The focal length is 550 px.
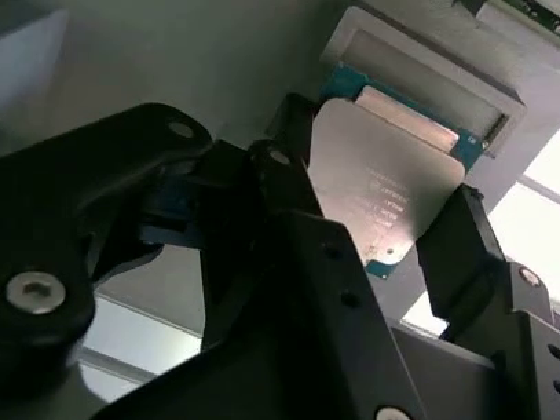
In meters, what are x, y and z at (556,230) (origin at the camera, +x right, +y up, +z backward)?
(0.097, -0.007, -0.182)

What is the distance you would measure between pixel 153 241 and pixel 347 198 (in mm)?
55

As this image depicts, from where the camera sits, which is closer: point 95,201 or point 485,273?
point 95,201

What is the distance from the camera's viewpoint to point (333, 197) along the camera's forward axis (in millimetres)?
141

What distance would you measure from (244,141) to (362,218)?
48mm

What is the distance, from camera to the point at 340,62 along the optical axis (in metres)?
0.143

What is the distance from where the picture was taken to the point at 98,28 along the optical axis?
0.520ft

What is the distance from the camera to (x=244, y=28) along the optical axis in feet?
0.501

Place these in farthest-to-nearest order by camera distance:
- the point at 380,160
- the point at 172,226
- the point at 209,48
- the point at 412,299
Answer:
the point at 412,299 → the point at 209,48 → the point at 380,160 → the point at 172,226

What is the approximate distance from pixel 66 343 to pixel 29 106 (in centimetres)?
13.1

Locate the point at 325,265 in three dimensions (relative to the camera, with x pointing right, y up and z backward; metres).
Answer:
(0.007, -0.008, -0.083)

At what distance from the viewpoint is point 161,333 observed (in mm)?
228

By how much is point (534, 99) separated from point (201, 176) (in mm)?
102

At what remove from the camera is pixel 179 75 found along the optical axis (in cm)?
16.3

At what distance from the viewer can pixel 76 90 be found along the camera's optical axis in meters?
0.169

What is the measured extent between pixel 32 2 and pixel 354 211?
0.107 metres

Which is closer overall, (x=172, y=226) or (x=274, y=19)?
(x=172, y=226)

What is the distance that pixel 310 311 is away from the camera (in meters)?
0.074

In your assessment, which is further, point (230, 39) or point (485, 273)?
point (230, 39)

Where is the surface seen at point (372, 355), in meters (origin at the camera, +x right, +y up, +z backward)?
(0.012, -0.019, -0.070)

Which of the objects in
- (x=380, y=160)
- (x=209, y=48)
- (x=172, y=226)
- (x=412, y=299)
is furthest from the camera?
(x=412, y=299)

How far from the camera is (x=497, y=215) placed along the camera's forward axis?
18.1 centimetres

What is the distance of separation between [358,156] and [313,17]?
4.3 cm
